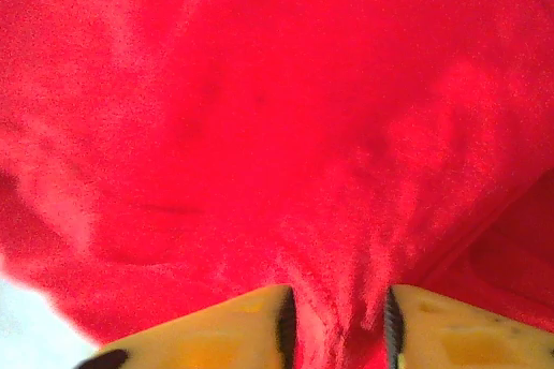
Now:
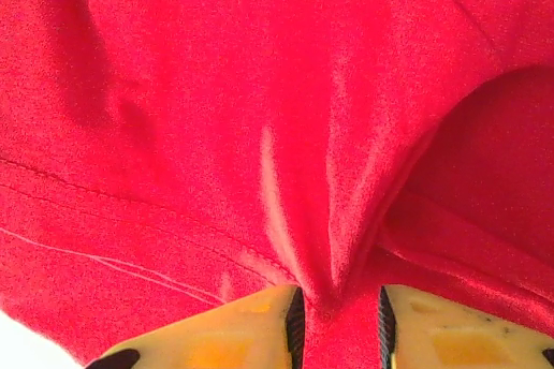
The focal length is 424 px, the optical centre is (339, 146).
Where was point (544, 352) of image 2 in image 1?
on the gripper
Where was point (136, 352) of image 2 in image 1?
on the gripper
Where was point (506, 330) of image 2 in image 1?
on the gripper
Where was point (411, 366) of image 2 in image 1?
on the gripper
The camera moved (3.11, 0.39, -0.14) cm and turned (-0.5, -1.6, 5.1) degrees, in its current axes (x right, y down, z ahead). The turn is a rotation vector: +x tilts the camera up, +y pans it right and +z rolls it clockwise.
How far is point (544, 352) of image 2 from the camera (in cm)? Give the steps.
Same point in image 1: it moves with the camera, so can't triangulate
Depth by eye ≈ 6.2 cm
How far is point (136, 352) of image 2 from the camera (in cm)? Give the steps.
Same point in image 1: it moves with the camera, so can't triangulate
Depth by eye ≈ 6.3 cm
